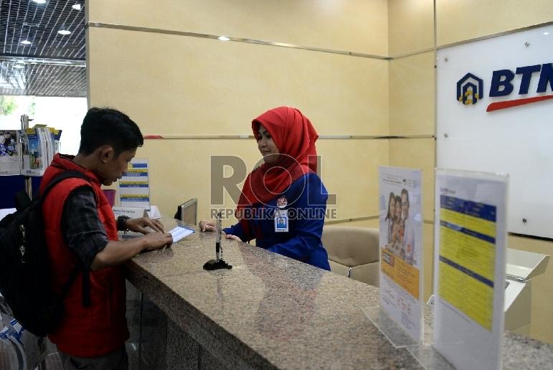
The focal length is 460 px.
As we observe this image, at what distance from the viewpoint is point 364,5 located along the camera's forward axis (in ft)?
14.7

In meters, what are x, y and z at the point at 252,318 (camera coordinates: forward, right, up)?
(1.14, -0.06, -0.33)

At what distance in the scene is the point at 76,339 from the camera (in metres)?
1.70

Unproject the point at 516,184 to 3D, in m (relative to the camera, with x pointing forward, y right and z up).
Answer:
(3.65, 1.89, 0.00)

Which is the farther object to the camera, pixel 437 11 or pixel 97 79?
pixel 437 11

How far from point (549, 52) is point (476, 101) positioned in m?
0.67

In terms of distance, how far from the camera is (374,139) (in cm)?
464

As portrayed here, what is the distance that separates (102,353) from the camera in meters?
1.74

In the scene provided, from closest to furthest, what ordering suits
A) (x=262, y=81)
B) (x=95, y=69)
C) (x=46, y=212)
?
(x=46, y=212), (x=95, y=69), (x=262, y=81)

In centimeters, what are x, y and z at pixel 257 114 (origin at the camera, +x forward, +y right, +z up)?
(391, -16, 60)

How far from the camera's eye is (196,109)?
3.66 m

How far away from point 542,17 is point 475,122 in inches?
36.5

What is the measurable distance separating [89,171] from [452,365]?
4.73 ft

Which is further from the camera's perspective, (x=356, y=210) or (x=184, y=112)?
(x=356, y=210)

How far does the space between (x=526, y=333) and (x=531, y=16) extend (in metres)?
2.39

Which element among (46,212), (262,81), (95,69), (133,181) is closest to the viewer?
(46,212)

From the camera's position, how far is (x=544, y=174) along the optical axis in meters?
3.46

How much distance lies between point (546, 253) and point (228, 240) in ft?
8.52

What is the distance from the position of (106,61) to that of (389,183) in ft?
9.24

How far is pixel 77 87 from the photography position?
373 cm

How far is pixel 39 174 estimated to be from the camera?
325 cm

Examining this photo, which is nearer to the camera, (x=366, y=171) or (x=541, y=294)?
(x=541, y=294)

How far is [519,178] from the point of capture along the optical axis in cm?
363
